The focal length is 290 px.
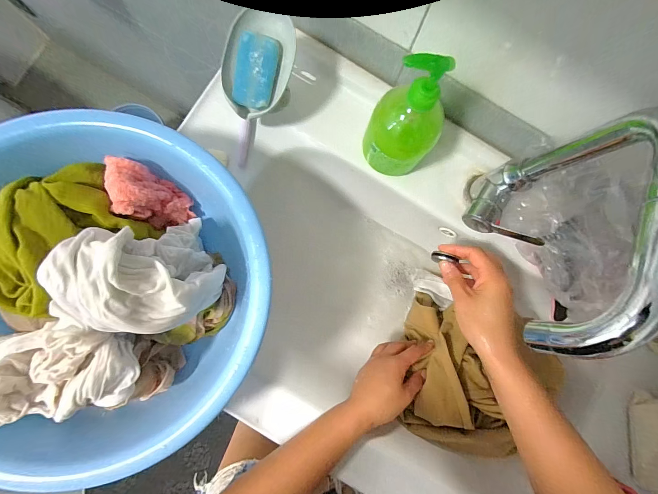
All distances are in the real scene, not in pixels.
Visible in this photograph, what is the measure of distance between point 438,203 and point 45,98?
1422 millimetres

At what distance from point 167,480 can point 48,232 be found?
113.8cm

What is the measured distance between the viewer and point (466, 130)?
1.277ft

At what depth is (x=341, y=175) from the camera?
46.7 centimetres

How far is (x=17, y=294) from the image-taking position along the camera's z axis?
0.271 m

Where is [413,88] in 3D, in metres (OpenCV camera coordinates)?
(0.082, -0.153, 0.278)

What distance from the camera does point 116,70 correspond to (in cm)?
104.8

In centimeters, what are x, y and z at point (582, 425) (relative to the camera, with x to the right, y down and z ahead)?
(36.1, 25.4, 40.7)

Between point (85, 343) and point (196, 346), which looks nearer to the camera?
point (85, 343)

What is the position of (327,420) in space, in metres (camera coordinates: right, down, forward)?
(-0.002, 0.207, 0.342)

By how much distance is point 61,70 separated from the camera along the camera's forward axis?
3.382ft

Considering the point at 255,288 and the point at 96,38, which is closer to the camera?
the point at 255,288

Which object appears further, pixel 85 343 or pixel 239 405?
pixel 239 405

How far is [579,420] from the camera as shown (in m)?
0.410

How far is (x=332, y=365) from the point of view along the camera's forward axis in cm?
45.3

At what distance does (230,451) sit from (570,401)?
22.88 inches

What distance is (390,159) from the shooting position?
0.346 metres

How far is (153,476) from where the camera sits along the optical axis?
0.983 metres

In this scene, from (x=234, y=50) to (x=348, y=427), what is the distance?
1.484 feet

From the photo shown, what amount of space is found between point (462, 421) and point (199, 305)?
35.7 cm

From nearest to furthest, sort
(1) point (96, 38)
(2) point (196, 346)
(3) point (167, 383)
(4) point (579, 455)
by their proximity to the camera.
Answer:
(4) point (579, 455) < (3) point (167, 383) < (2) point (196, 346) < (1) point (96, 38)

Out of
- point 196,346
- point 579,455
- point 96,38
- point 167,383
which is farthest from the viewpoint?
point 96,38

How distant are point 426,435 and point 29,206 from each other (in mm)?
537
